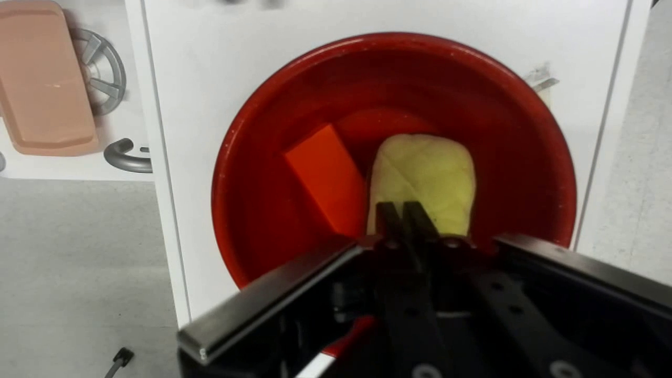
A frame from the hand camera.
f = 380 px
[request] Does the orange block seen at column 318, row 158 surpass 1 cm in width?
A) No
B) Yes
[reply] B
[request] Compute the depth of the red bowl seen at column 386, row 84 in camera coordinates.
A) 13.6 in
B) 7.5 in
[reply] B
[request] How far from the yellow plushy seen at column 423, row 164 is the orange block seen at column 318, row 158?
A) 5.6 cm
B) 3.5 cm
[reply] A
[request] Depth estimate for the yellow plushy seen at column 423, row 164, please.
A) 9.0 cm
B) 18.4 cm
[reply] B
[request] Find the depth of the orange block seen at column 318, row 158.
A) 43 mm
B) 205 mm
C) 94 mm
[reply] B
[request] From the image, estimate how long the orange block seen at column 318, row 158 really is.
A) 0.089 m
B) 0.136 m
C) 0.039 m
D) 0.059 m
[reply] D
